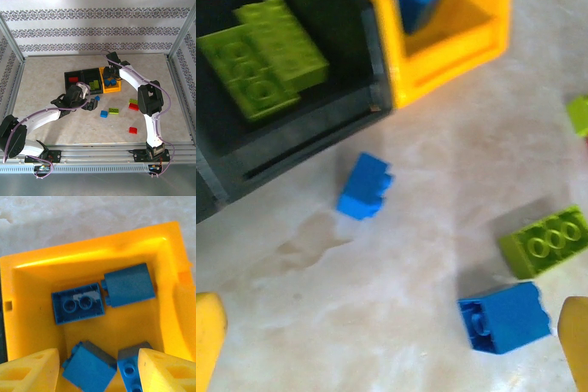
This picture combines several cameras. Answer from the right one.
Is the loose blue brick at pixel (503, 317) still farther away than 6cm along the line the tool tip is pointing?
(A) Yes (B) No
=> A
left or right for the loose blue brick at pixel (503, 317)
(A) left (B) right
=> B
